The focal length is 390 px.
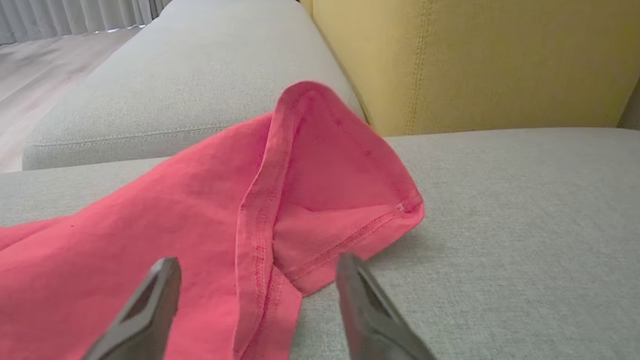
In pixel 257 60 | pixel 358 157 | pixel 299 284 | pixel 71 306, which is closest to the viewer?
pixel 71 306

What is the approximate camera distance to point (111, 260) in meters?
0.183

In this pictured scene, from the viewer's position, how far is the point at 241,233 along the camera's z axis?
0.672 feet

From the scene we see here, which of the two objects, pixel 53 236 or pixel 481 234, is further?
pixel 481 234

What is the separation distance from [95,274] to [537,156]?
0.373 meters

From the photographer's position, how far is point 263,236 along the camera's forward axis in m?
0.212

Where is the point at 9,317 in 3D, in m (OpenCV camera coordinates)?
(-0.154, 0.067, 0.162)

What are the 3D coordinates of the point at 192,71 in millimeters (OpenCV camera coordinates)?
(-226, -192, 688)

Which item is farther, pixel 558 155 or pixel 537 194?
pixel 558 155

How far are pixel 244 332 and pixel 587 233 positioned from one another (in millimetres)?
236

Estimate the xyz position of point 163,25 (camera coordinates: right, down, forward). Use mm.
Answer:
(-463, -459, 1158)

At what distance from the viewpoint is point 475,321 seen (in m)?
0.210

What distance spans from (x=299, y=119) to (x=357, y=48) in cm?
51.3

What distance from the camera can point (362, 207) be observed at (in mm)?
262

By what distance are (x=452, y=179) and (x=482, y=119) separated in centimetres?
24.2

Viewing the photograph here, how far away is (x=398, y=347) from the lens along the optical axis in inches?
2.99

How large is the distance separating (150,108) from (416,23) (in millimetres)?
388

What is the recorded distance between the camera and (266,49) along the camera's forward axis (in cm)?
81.1

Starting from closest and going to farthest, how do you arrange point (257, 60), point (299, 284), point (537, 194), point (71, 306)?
1. point (71, 306)
2. point (299, 284)
3. point (537, 194)
4. point (257, 60)

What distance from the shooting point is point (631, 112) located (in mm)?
580

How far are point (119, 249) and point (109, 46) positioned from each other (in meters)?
3.136

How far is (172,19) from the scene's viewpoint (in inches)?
49.24
